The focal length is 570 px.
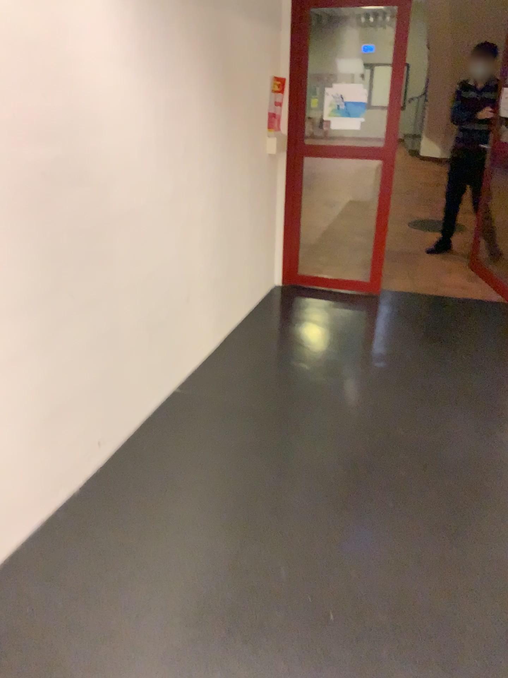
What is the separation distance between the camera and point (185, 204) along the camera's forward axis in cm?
285

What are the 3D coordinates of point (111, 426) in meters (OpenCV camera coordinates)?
(-0.62, 0.41, 2.47)

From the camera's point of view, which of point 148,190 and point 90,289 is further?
point 148,190

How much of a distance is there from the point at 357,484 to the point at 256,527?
49 centimetres

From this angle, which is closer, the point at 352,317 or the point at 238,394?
the point at 238,394

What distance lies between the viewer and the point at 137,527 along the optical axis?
2078 mm

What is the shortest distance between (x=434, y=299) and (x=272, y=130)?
5.78 feet

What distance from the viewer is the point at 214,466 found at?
2.42 meters

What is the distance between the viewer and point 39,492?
80.2 inches

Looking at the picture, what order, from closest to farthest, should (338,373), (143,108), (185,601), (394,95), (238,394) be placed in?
(185,601), (143,108), (238,394), (338,373), (394,95)

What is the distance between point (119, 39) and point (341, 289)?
8.96ft

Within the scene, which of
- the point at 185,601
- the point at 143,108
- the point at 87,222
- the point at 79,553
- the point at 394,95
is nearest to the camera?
the point at 185,601

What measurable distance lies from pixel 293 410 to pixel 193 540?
102 centimetres

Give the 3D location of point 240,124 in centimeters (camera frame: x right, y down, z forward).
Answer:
(-7, -127, 348)

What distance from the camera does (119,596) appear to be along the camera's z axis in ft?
5.81

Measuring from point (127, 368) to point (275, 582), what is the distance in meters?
1.14

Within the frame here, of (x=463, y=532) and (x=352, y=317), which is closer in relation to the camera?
(x=463, y=532)

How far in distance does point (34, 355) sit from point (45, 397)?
17 cm

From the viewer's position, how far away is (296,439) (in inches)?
104

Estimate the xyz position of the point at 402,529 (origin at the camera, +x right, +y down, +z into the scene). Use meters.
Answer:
(0.55, 0.73, 2.09)

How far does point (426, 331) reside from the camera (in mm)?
3818

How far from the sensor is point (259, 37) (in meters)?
3.73

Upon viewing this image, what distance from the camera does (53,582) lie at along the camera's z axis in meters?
1.81
